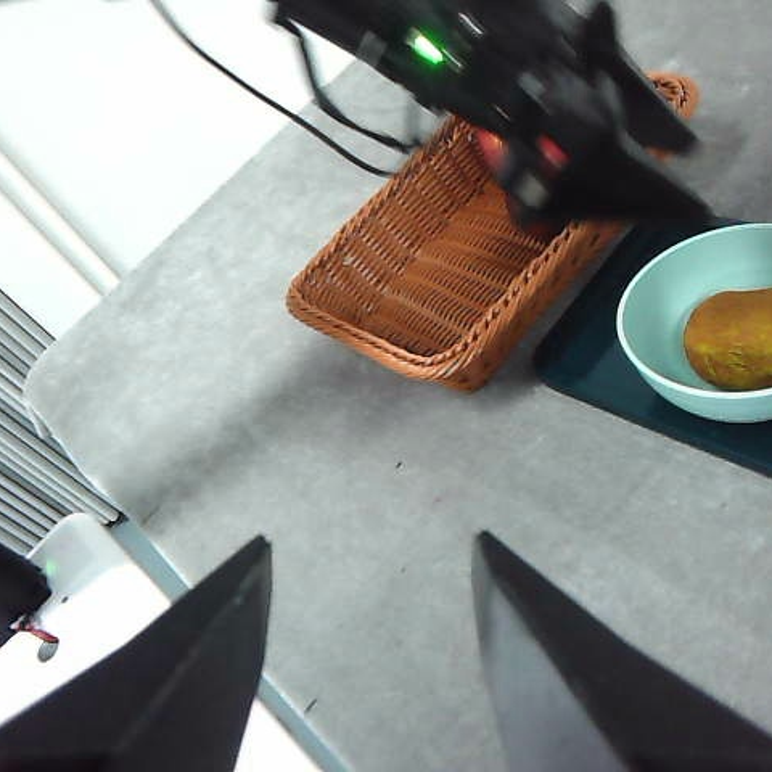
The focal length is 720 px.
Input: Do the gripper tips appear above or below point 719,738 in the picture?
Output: The gripper tips appear above point 719,738 in the picture.
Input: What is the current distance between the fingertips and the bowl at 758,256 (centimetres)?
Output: I'd put it at 37.5 cm.
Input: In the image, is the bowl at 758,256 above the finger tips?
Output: Yes.
